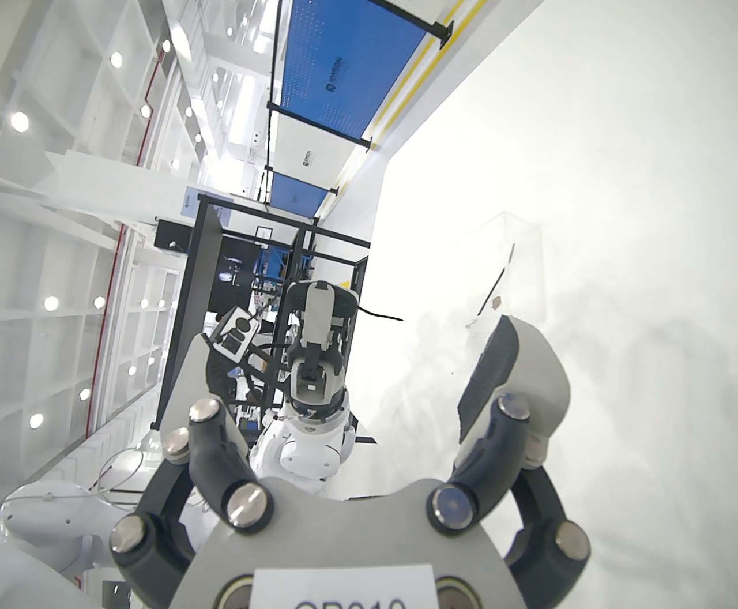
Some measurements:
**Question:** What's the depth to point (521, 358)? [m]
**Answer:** Around 0.081m.

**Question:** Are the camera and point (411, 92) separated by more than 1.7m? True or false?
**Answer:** True.

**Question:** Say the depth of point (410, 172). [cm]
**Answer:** Around 57.6cm.

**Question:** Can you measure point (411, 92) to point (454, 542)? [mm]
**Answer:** Around 3299mm.

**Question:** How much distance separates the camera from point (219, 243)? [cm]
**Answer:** Around 113.6cm.

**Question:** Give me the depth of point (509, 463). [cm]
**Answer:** Around 6.7cm.

